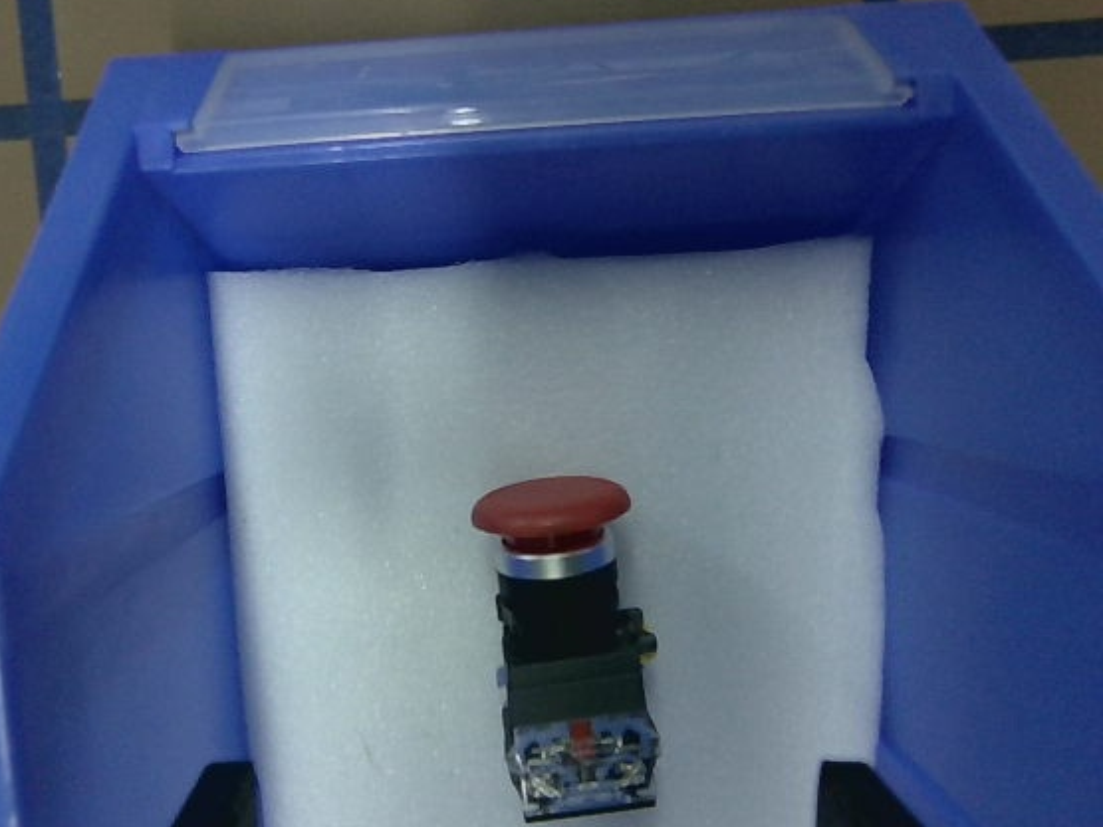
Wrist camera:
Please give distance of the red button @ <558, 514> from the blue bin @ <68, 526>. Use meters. 0.102 m
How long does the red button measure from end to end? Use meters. 0.035 m
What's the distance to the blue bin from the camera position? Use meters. 0.163 m
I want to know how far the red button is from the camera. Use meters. 0.208 m
